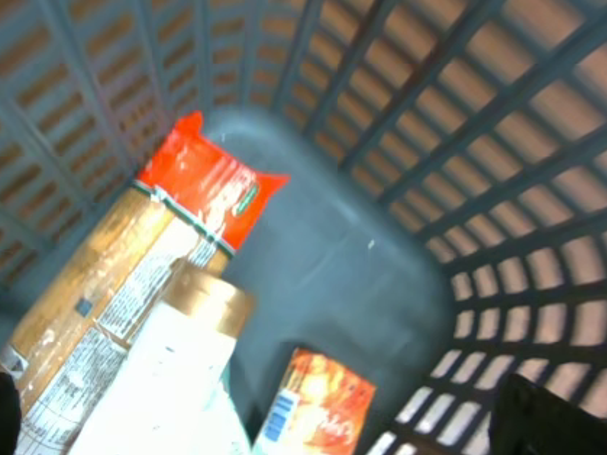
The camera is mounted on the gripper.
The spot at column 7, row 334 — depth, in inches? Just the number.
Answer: 10.7
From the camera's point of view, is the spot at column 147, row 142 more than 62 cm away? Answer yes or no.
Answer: No
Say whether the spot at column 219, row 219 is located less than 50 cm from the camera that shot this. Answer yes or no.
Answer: Yes
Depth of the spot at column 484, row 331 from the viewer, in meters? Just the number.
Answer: 0.295
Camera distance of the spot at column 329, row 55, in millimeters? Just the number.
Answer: 260
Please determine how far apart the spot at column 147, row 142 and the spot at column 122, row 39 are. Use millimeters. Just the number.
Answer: 91
